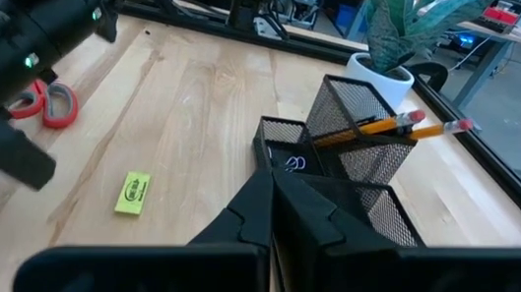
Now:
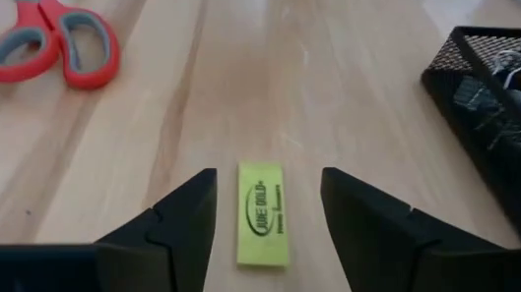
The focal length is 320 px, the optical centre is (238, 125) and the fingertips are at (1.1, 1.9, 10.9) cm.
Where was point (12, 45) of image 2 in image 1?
[15, 99]
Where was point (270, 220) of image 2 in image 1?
[136, 195]
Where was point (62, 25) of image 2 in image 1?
[46, 91]
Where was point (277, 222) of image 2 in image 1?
[139, 196]
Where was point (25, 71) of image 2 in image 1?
[22, 114]
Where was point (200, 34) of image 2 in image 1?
[129, 105]
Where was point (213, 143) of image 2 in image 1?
[119, 162]
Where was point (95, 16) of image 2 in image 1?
[66, 88]
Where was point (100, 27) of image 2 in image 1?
[69, 94]
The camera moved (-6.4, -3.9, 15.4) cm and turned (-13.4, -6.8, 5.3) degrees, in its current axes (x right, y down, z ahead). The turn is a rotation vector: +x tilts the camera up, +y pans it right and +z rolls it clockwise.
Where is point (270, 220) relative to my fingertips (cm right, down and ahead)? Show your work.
Match in image 1: (136, 195)
Lens distortion: small
Without the rotation = (136, 195) rotated by (13.4, 6.8, -5.3) degrees = (182, 125)
Shift in y = 125 − 220 = -95 px
Pixels from centre = 125 − 125 = 0 px
Depth = (focal length × move down − pixels from centre × move ahead) / shift = (320 × (-3.9) − 0 × 15.4) / (-95) = (-1248 − 0) / (-95) = -1248 / (-95) = 13.1 cm
Right of the camera = (x − centre x) × depth / focal length = (270 − 238) × 13.1 / 320 = 1.3 cm
Down from the camera = (y − centre y) × depth / focal length = (220 − 125) × 13.1 / 320 = 3.9 cm
Offset = (right, down, depth) − fingertips = (1.3, 3.9, 13.1) − (1.1, 1.9, 10.9) = (0.2, 2.0, 2.2) cm
Is that point where the fingertips would close? no
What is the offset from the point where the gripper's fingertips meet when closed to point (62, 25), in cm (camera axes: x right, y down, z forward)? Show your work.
Match in image 1: (46, 91)
Lens distortion: small, but there's too little parallax to triangulate reliably
Depth ≈ 20.0 cm
Right of the camera ≈ -11.1 cm
Down from the camera ≈ -6.4 cm
Offset = (right, down, depth) − fingertips = (-11.1, -6.4, 20.0) − (1.1, 1.9, 10.9) = (-12.2, -8.3, 9.1) cm
Is that point where the fingertips would close? no
